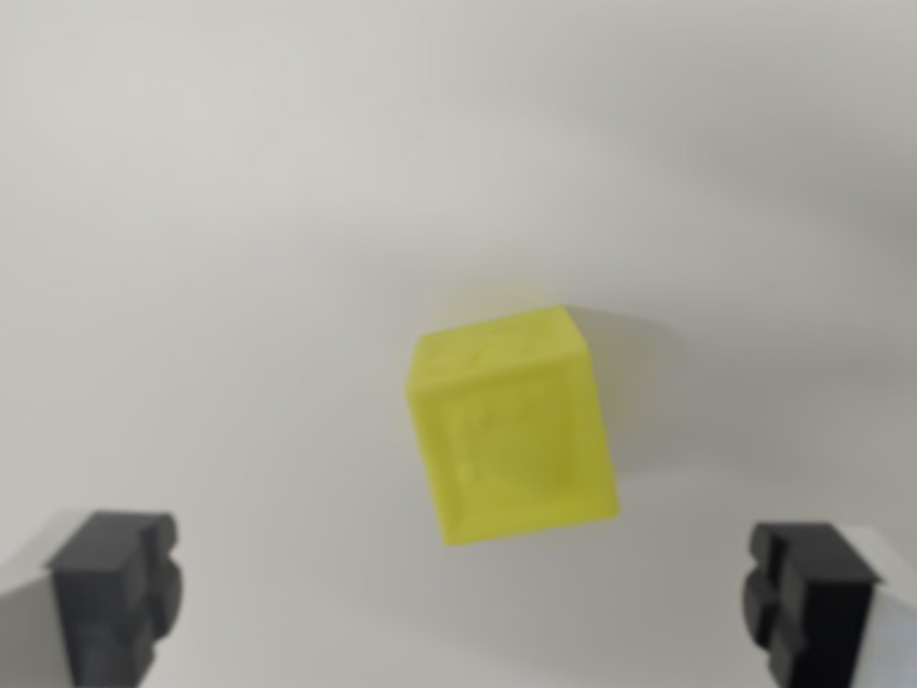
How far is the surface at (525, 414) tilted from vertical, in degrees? about 88°
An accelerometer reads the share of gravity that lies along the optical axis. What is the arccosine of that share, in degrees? about 15°
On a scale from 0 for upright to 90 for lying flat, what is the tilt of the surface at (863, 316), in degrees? about 90°
